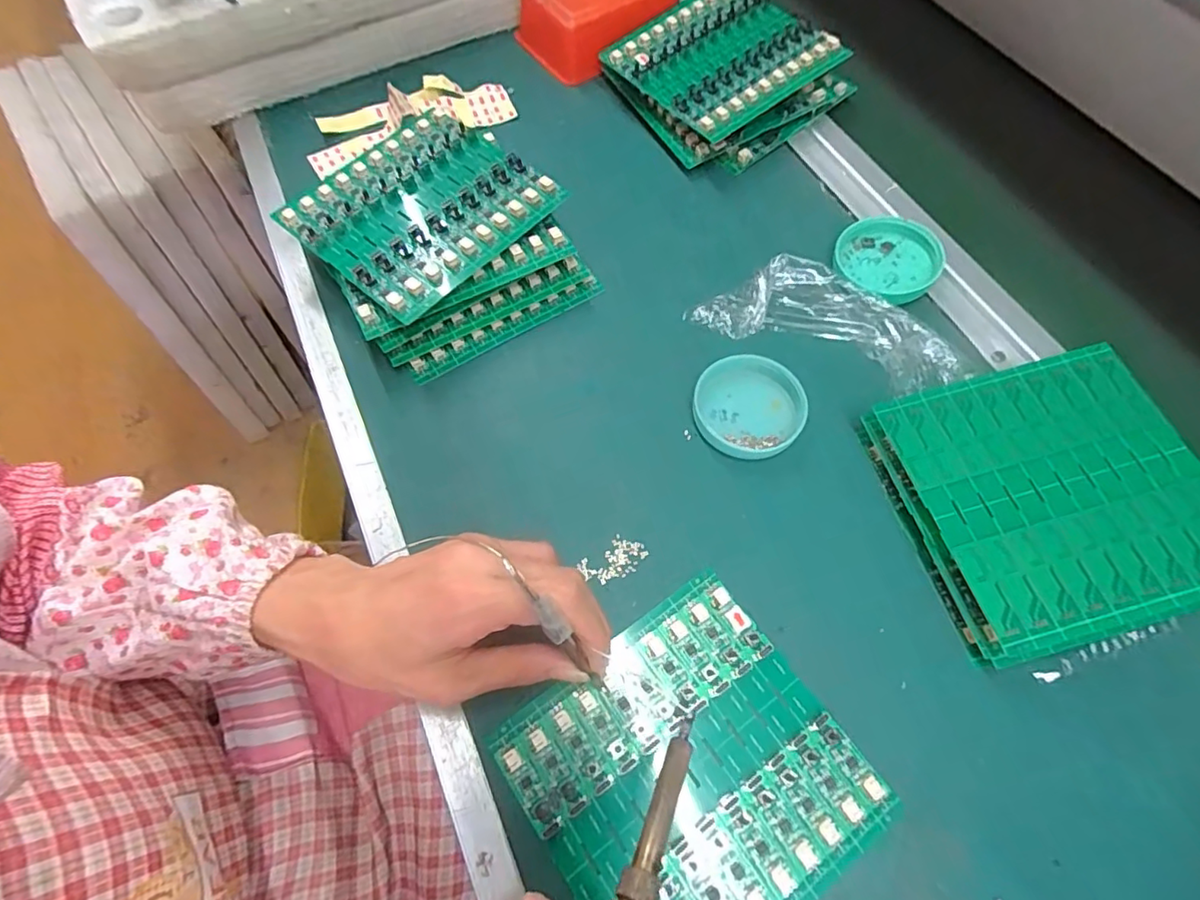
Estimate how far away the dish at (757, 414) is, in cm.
33.6
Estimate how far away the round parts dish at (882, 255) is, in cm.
38.0
